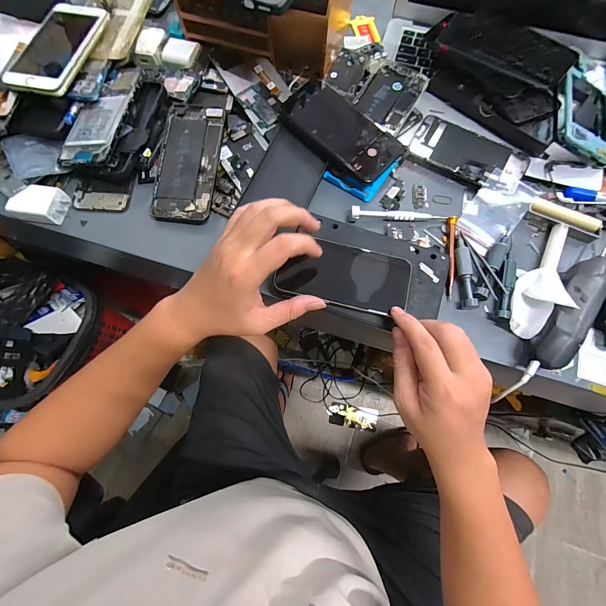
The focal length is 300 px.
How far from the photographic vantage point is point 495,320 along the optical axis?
0.332 meters

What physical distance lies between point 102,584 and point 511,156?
0.585 meters

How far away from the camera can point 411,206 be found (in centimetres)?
37.7

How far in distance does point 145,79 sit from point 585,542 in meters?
1.553

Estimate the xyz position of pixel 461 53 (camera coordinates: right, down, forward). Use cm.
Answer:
(21.4, -33.6, 39.8)

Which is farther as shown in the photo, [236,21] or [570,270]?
[236,21]

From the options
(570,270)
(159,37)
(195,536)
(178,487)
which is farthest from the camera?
(178,487)

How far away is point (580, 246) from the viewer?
1.175 feet

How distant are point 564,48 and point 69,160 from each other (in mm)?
646

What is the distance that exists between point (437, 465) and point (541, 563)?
40.72 inches

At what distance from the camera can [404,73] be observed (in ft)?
1.354

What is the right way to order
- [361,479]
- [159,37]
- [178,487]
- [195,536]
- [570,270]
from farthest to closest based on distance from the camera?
[361,479], [178,487], [159,37], [570,270], [195,536]

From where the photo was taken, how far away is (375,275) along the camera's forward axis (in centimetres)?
32.5

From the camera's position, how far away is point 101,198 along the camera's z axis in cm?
37.7

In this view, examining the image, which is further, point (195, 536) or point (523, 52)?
point (523, 52)

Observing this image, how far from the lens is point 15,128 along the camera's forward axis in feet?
1.173

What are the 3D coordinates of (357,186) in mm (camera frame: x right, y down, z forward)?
(69, -149, 379)

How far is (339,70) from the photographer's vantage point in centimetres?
42.2

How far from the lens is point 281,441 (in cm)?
54.4

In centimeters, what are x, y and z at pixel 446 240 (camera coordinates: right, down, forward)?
(17.6, -7.6, 36.2)

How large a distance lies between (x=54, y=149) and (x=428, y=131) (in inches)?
18.94

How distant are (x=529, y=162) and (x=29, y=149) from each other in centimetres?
63.9

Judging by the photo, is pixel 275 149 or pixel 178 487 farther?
pixel 178 487
